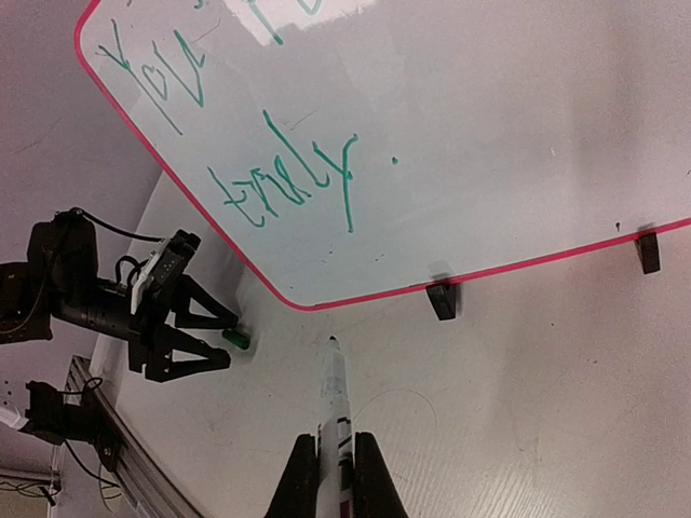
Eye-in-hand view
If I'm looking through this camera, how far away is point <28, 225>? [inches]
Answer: Looks like 21.0 in.
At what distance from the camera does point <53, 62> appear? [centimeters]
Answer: I'd say 50.5 cm.
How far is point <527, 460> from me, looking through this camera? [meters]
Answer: 0.205 m from the camera.
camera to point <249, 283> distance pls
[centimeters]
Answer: Close to 42.1 cm.
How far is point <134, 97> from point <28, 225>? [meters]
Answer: About 0.553 m.
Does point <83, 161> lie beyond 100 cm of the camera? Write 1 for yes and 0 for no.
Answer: 0
